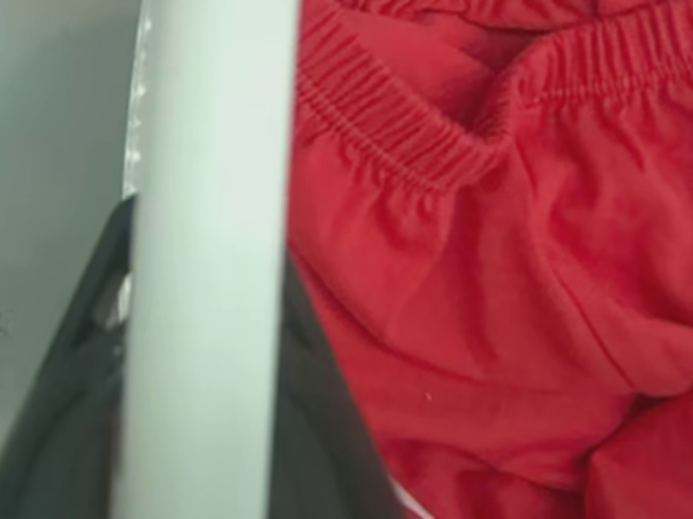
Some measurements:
Is the separation between point column 680, row 160 and the camera under 10 cm? (yes/no)
Answer: no
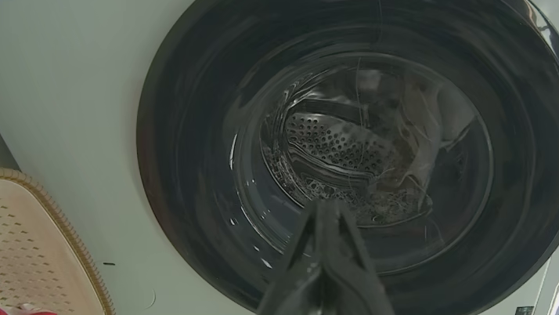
Is the separation between point column 6, row 15 and the camera under 70 cm? (yes/no)
Answer: yes
